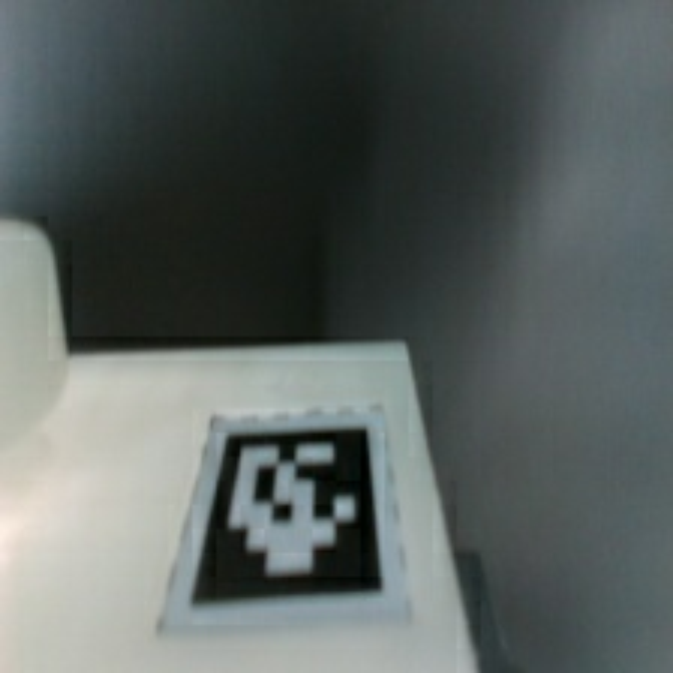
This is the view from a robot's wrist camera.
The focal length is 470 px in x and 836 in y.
how far between the surface at (x=353, y=130) and the surface at (x=241, y=211)
Answer in cm.
-> 2.6 centimeters.
Give me the range from the camera to the surface at (x=656, y=94).
(A) 2.5 centimeters (B) 5.0 centimeters (C) 10.2 centimeters
-> C
distance from camera to the surface at (x=518, y=79)?
(A) 10.0 centimeters (B) 14.3 centimeters (C) 7.0 centimeters (D) 4.9 centimeters
-> A
Say the depth of the surface at (x=353, y=130).
(A) 16.0 centimeters (B) 25.5 centimeters (C) 10.1 centimeters
-> C
Tell me if the surface at (x=241, y=211) is nearer to the camera than 18 centimeters.
(A) Yes (B) No
-> A
Calculate the distance from the surface at (x=656, y=94) to the surface at (x=521, y=49).
(A) 3.1 centimeters (B) 1.7 centimeters
-> A
Please tell me the depth of the surface at (x=521, y=49) as seen from the camera.
(A) 9.9 centimeters (B) 6.1 centimeters (C) 3.7 centimeters
-> A
dist the surface at (x=389, y=76) to the surface at (x=518, y=79)?
(A) 5.6 centimeters (B) 2.7 centimeters
-> B
